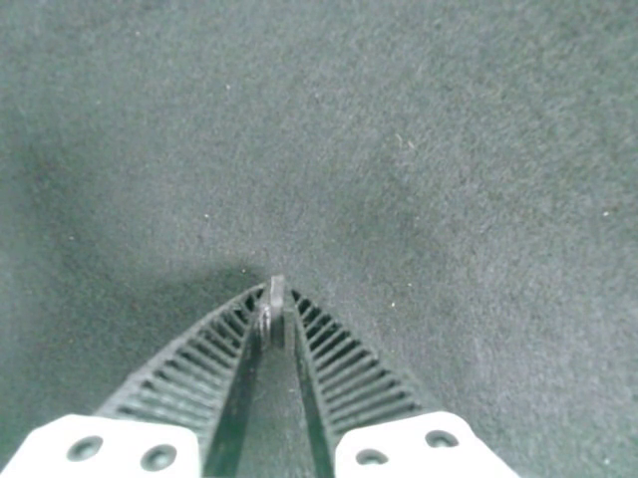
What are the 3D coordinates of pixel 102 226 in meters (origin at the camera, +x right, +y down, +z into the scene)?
(-0.079, -0.006, 0.164)

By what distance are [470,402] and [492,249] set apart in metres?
0.048

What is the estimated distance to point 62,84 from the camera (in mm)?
170

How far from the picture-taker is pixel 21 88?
0.173 metres

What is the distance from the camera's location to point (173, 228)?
15.9 centimetres

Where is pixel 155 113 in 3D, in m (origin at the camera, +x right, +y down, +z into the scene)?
(-0.059, -0.047, 0.163)

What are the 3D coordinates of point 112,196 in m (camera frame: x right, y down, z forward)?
(-0.075, -0.017, 0.164)

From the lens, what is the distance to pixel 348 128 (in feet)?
0.493

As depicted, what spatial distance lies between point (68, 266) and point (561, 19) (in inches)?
7.31

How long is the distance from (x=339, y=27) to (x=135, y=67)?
0.076 meters

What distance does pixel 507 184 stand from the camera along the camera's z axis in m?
0.141

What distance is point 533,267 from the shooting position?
138mm

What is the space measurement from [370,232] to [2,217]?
13.7 centimetres

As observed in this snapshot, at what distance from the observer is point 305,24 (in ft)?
0.505

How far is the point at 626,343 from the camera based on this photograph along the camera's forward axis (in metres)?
0.133

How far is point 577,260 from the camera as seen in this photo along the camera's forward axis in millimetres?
136

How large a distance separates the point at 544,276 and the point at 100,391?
0.154 meters

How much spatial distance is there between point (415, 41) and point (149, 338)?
0.443 feet
